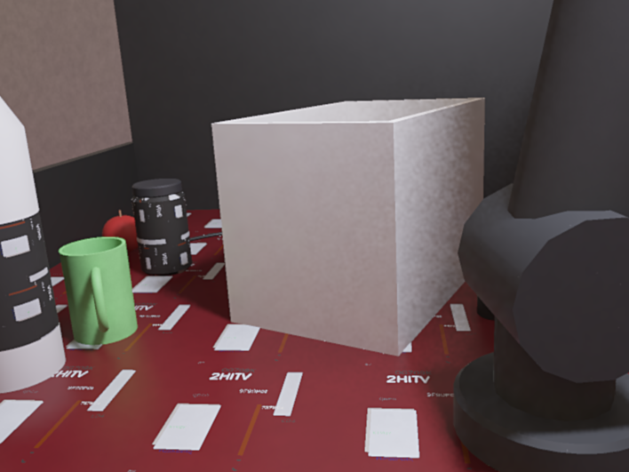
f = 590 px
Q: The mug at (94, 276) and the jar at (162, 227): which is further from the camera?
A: It would be the jar.
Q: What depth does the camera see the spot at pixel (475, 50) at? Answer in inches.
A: Maybe 42.4 inches.
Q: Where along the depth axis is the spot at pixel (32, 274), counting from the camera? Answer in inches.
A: Depth: 21.1 inches.
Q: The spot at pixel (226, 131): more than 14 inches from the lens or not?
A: yes
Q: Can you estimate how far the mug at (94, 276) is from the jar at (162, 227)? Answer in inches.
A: roughly 9.0 inches
